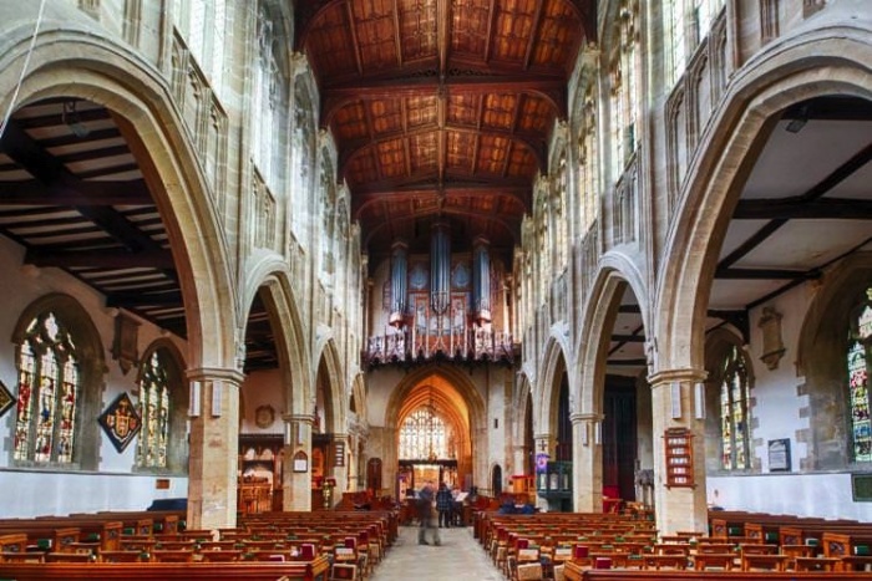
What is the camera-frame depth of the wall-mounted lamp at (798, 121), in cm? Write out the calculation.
Edges: (807, 106), (787, 131)
Physical span across the view ≈ 37.3 cm
Apparent span = √((807 − 787)² + (131 − 106)²) = 32 px
Focal length ≈ 910 px
Depth = focal length × physical span / apparent span = 910 × 37.3 / 32 = 1060.7 cm
